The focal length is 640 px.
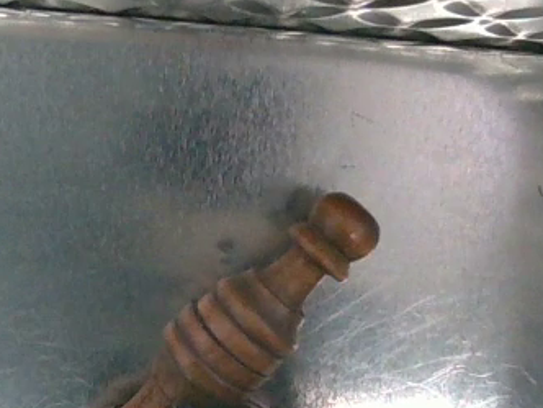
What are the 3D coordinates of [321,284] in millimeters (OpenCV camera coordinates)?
(8, 13, 105)

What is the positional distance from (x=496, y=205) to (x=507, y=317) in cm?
1.8

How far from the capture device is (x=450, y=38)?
10.2 cm

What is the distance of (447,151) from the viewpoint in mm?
105

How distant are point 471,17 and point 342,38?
20mm

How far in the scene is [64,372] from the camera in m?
0.102

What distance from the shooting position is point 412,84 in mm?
104

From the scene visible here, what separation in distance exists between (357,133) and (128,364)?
53 millimetres

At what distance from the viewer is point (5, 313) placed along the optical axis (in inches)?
3.98

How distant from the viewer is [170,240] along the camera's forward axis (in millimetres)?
103

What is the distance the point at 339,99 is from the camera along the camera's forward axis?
10.3 cm

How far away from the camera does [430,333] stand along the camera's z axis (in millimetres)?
107

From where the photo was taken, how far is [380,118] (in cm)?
10.4

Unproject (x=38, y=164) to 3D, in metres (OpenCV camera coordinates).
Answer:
(-0.038, -0.006, 0.100)

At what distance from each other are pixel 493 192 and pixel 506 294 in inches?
0.66

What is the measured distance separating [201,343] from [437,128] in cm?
5.0

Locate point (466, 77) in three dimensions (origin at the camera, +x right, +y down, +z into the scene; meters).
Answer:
(0.030, -0.020, 0.104)

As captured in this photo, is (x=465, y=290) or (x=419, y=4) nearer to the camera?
(x=419, y=4)

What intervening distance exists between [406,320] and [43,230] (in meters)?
0.061
